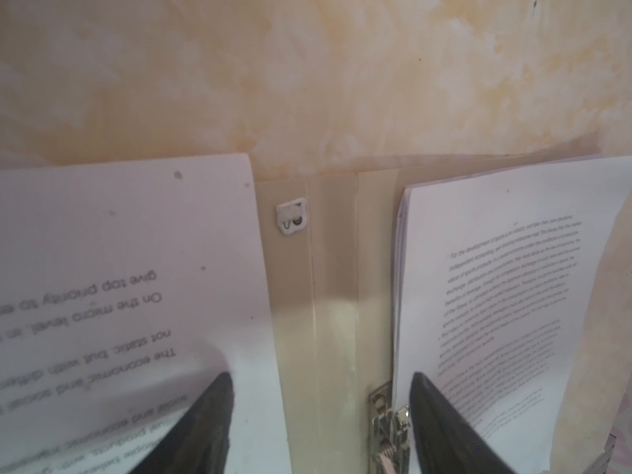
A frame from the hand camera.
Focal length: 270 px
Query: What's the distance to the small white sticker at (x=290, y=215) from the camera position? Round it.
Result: 10 cm
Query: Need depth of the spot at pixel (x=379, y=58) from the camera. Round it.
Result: 10 cm
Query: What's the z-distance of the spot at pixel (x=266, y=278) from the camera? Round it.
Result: 10 cm
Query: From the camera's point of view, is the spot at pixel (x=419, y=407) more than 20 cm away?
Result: no
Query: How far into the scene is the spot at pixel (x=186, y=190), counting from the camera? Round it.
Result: 8 cm
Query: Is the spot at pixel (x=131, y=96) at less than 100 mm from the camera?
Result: yes
